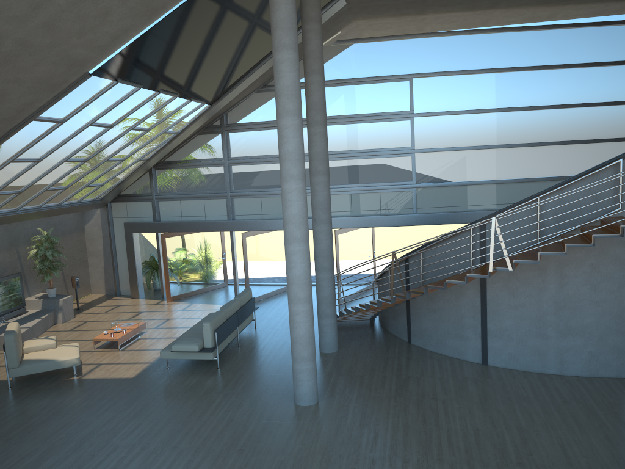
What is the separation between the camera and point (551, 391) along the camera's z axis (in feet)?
27.5

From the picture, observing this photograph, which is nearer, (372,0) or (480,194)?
(372,0)

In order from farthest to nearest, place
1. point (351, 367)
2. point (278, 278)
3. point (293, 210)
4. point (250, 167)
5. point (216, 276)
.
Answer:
point (216, 276) → point (278, 278) → point (250, 167) → point (351, 367) → point (293, 210)

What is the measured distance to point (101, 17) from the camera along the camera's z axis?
704 cm

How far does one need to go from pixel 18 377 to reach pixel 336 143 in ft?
29.0

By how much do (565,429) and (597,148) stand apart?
29.1 ft

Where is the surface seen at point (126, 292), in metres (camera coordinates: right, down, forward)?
(-5.71, 1.79, 16.58)

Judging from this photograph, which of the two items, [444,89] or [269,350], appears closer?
[269,350]

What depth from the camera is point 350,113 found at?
13.9 meters

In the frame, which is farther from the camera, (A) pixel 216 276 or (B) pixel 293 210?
(A) pixel 216 276

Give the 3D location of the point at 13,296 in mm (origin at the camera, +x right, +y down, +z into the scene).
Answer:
(-7303, 1511, 13203)

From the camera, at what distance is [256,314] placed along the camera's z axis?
13.6 metres

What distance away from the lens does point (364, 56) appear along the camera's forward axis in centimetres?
1362

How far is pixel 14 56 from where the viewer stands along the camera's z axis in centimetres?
678

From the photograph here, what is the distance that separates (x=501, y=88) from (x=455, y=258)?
19.4 feet

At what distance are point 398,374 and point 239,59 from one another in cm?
702

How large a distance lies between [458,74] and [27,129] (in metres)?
9.71

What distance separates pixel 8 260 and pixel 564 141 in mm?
14289

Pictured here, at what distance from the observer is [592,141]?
1354 centimetres

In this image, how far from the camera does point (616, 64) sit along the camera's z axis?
13.3 meters

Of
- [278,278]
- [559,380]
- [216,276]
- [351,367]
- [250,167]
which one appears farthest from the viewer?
[216,276]

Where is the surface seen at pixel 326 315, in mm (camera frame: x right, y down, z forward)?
(279, 1571, 10513)

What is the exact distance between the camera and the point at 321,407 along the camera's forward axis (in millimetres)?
8291
